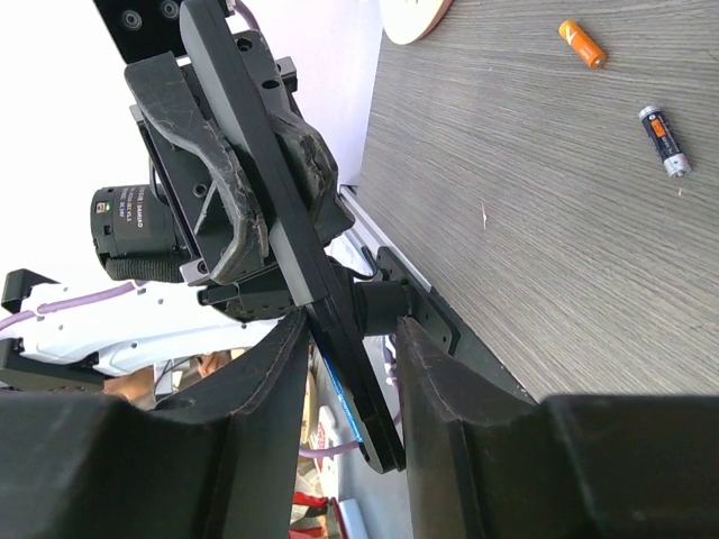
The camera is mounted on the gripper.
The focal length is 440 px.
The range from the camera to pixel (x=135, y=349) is 41 centimetres.
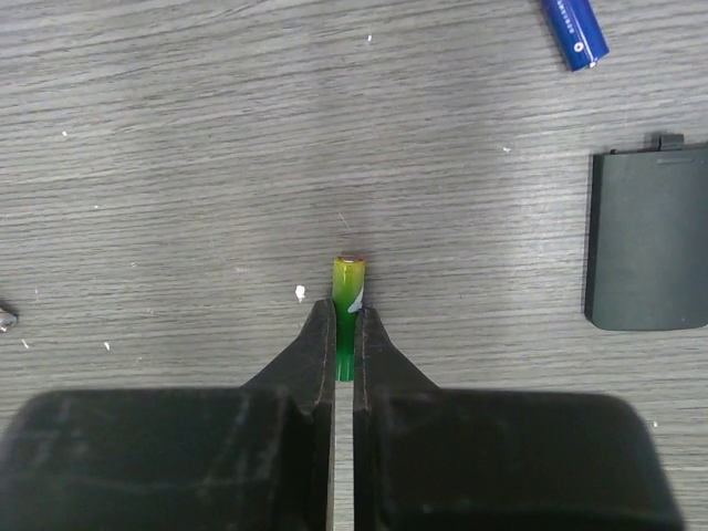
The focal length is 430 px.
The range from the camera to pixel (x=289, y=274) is 15 centimetres.
